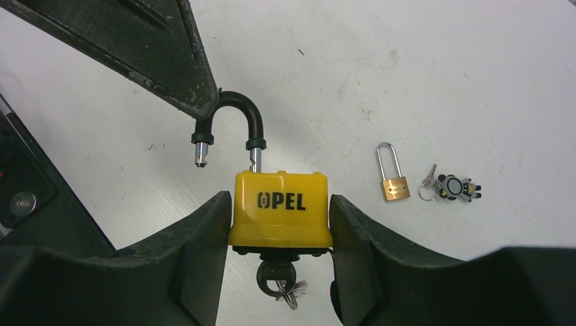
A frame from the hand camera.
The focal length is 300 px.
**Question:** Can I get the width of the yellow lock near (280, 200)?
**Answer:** 0.042 m

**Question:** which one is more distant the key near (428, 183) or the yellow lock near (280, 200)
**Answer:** the key

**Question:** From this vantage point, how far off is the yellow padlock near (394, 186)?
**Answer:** 0.362 m

